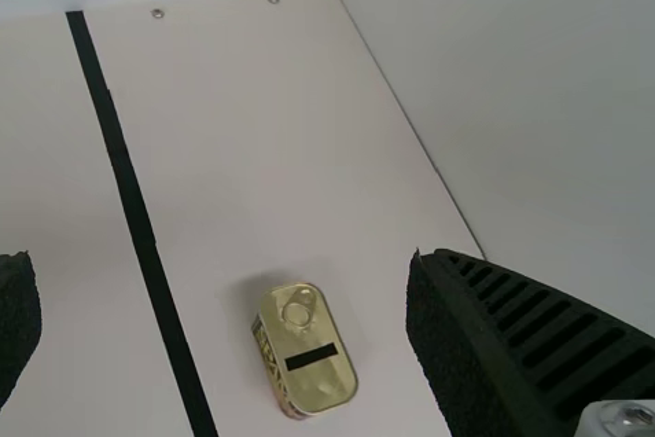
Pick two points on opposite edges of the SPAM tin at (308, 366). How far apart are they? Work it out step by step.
Real span ~ 10.0 cm
Endpoints: (277, 287), (326, 410)
Span in the image = sqrt((326 - 277)**2 + (410 - 287)**2) = 132 px
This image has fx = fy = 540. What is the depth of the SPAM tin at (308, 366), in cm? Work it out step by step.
Depth = focal length * real span / span in the image = 540 * 10.0 / 132 = 40.9 cm
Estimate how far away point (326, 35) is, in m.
0.632
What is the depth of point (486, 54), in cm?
47.4
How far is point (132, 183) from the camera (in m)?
0.505
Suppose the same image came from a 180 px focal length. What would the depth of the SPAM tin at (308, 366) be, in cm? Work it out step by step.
Depth = focal length * real span / span in the image = 180 * 10.0 / 132 = 13.6 cm
